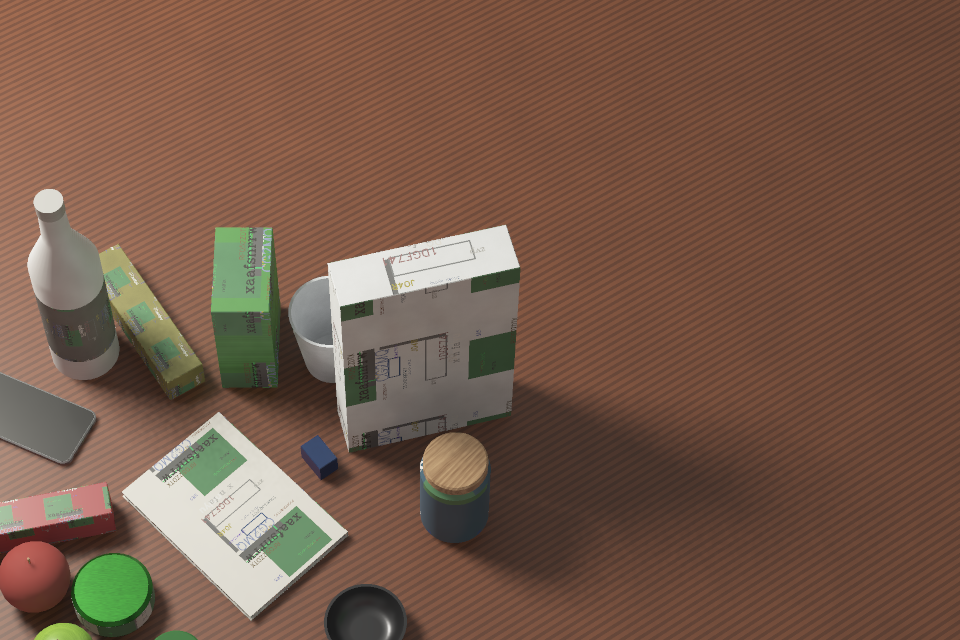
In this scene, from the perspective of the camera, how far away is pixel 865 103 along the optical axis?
2.815 m

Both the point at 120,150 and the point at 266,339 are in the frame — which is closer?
the point at 266,339

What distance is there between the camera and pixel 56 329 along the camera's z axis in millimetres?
2506

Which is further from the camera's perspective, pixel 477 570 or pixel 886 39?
pixel 886 39

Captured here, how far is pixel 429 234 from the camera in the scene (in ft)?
8.872

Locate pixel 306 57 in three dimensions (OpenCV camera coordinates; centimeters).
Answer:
(-21.3, -32.2, 283.5)

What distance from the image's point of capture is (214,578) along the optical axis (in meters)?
2.459

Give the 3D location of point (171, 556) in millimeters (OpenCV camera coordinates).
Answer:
(-331, 254, 2483)

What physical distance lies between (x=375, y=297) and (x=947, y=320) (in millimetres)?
736

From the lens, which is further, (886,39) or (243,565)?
(886,39)

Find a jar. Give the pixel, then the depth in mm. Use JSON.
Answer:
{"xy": [454, 487], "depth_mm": 2391}

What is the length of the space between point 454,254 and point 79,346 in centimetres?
47.1

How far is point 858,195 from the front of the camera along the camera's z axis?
108.06 inches

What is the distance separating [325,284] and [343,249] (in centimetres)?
14.1

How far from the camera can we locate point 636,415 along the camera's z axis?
258.4cm

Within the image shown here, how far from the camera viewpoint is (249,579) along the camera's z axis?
2459 millimetres

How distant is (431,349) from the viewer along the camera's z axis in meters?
2.408

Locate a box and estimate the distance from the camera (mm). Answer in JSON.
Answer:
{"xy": [424, 337], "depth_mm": 2383}

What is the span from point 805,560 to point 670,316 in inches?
13.15
